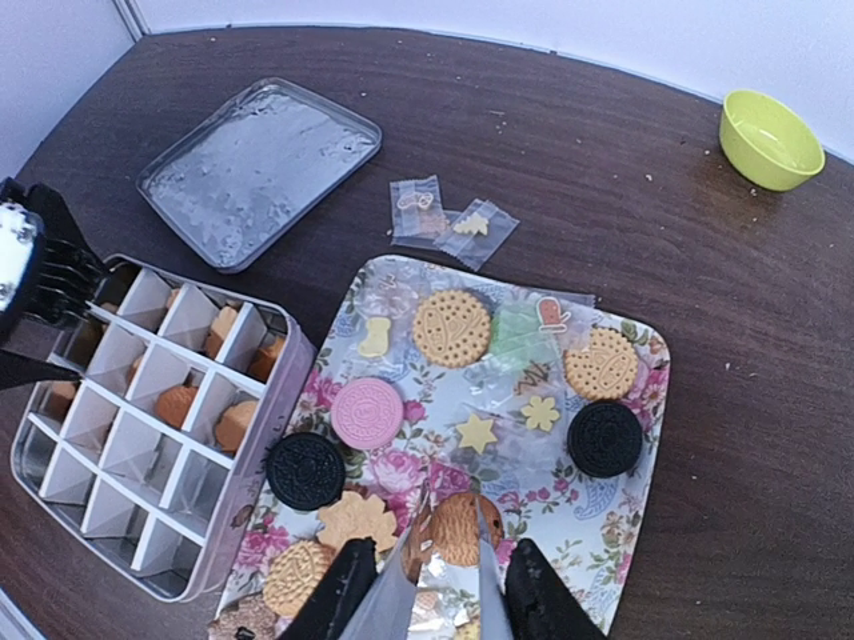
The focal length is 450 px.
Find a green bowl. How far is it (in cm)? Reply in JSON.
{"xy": [769, 146], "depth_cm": 34.6}
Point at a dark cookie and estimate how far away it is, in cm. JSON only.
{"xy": [303, 466], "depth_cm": 23.9}
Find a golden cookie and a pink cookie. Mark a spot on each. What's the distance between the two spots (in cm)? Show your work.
Golden cookie: pixel (451, 332), depth ≈ 27.2 cm
Pink cookie: pixel (368, 406), depth ≈ 26.6 cm
Offset across the image ≈ 6.6 cm
Depth offset = 27.2 − 26.6 = 0.6 cm
Total distance = √(offset across the image² + depth offset²) = √(6.6² + 0.6²) = 6.6 cm
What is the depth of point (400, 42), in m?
0.451
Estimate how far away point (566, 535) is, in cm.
23.2
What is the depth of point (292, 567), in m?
0.213
